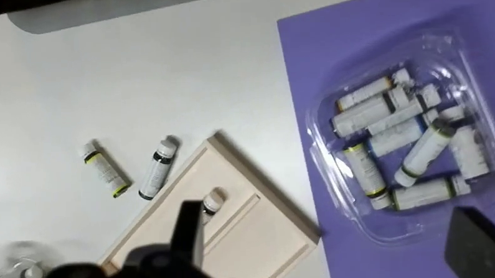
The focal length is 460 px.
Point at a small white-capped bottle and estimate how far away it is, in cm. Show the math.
Pixel: (435, 190)
Endpoints: (393, 201), (466, 183)
Span in the image = √((466 - 393)² + (201 - 183)²) = 75 px
True span ≈ 7.4 cm
Depth = focal length × true span / span in the image = 460 × 7.4 / 75 = 45.4 cm
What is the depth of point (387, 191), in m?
0.494
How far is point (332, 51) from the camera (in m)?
0.493
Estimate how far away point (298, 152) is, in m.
0.532
